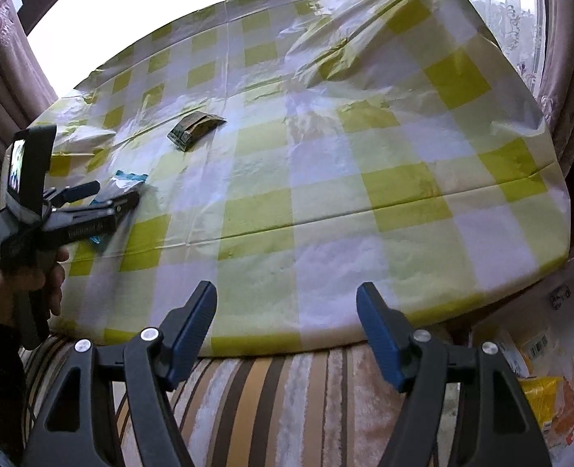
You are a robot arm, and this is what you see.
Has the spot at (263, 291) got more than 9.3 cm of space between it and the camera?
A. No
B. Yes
B
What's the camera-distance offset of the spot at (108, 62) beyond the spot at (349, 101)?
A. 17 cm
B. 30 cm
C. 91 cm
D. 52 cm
A
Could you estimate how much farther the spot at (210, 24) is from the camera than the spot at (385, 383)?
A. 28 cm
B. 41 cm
A
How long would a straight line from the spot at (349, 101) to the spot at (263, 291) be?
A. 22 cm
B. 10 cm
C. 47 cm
A
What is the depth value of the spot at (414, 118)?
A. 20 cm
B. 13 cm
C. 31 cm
A
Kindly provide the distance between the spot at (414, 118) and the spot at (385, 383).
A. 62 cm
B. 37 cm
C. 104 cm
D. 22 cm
D
